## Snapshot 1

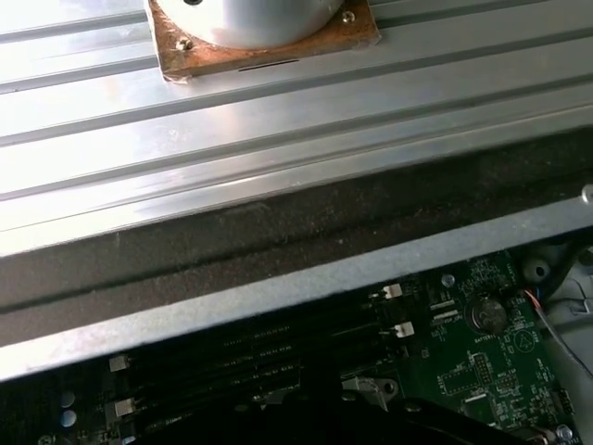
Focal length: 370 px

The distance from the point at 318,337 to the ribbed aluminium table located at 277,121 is 14.6cm.
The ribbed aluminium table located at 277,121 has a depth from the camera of 25.4cm.
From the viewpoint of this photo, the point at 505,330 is 21.0cm away.
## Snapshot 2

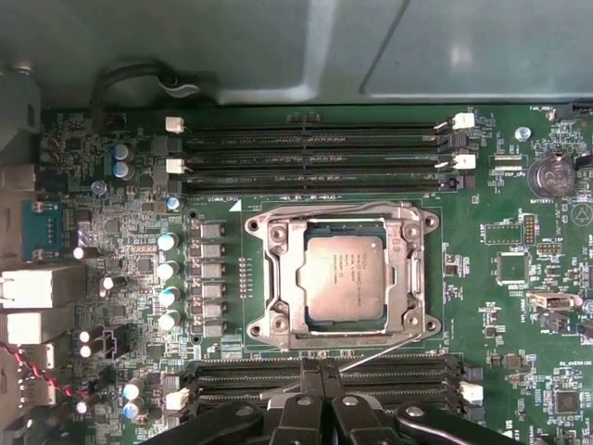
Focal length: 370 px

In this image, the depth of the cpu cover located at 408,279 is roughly 18.9cm.
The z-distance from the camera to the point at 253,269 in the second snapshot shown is 19.4cm.
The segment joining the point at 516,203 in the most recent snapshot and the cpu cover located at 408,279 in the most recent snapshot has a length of 7.4cm.
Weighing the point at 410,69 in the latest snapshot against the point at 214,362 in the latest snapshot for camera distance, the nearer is the point at 410,69 in the latest snapshot.
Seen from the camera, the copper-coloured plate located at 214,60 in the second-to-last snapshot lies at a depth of 25.2cm.
